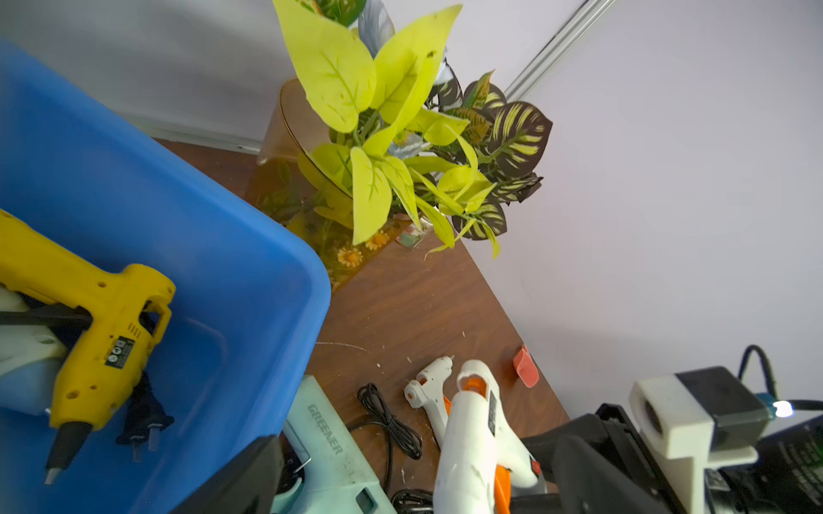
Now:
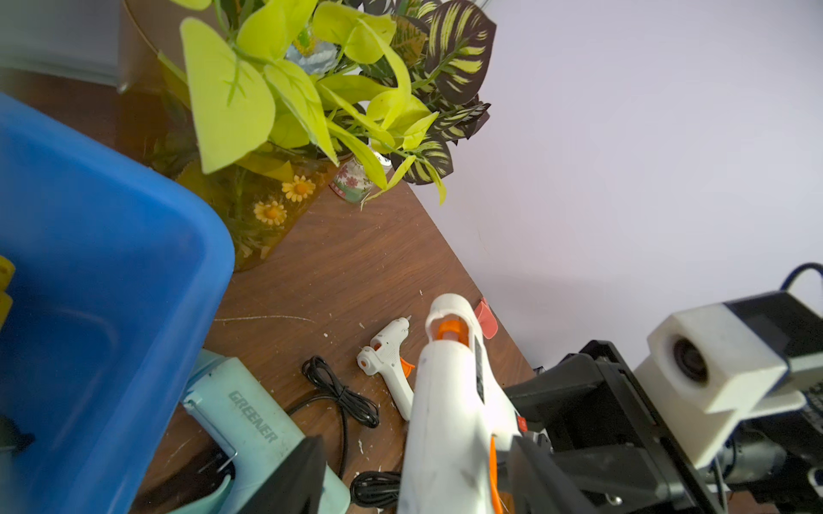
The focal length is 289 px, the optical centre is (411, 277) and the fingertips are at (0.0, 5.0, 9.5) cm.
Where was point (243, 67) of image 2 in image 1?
[376, 172]
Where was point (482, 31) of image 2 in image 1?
[540, 125]
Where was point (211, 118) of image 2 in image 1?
[361, 211]
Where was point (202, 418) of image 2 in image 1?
[286, 423]
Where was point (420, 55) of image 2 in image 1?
[484, 136]
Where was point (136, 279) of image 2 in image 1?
[251, 305]
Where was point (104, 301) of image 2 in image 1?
[223, 319]
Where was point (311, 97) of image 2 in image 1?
[408, 181]
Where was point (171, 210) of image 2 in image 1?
[290, 256]
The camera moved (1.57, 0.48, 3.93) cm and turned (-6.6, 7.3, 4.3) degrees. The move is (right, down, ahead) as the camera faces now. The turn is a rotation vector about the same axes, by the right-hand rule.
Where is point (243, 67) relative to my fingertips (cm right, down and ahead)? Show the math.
Same point in image 1: (376, 172)
Lens distortion: small
Corrected for the turn = (376, 172) rotated by (6.6, -7.3, -4.3) degrees = (325, 134)
Disparity in x = 325 - 243 = 82 px
Pixels from centre = 325 - 411 = -86 px
Depth = (focal length * move right - pixels from centre * move ahead) / disparity = (289 * 1.57 - (-86) * 3.93) / 82 = (453.73 - (-337.98)) / 82 = 791.71 / 82 = 9.7 cm
Right of the camera ≈ -5.6 cm
Down from the camera ≈ -6.6 cm
Offset = (right, down, depth) - fingertips = (-5.6, -6.6, 9.7) - (0.0, 5.0, 9.5) = (-5.6, -11.6, 0.2) cm
If I closed now, would that point be between the fingertips? no
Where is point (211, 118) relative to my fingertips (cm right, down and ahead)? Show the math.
Same point in image 1: (361, 211)
Lens distortion: small
Corrected for the turn = (361, 211) rotated by (6.6, -7.3, -4.3) degrees = (313, 178)
Disparity in x = 313 - 211 = 102 px
Pixels from centre = 313 - 411 = -98 px
Depth = (focal length * move right - pixels from centre * move ahead) / disparity = (289 * 1.57 - (-98) * 3.93) / 102 = (453.73 - (-385.14)) / 102 = 838.87 / 102 = 8.2 cm
Right of the camera ≈ -5.7 cm
Down from the camera ≈ -4.3 cm
Offset = (right, down, depth) - fingertips = (-5.7, -4.3, 8.2) - (0.0, 5.0, 9.5) = (-5.7, -9.3, -1.3) cm
If I closed now, would that point be between the fingertips? no
